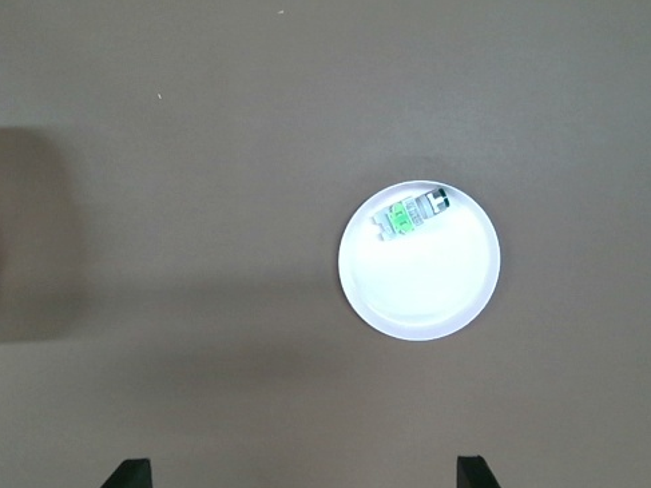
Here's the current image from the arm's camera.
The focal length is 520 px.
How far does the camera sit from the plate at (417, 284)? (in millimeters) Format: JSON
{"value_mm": 610}
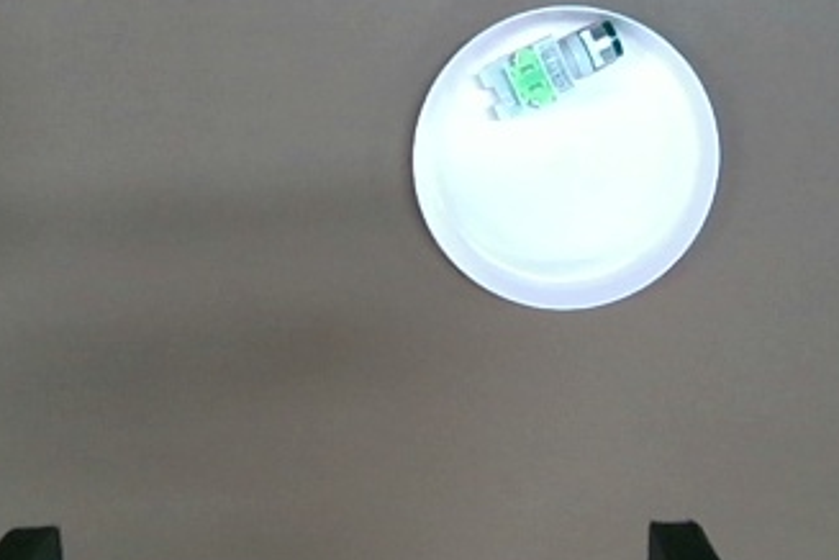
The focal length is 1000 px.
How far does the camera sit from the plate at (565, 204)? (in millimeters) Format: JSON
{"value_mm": 617}
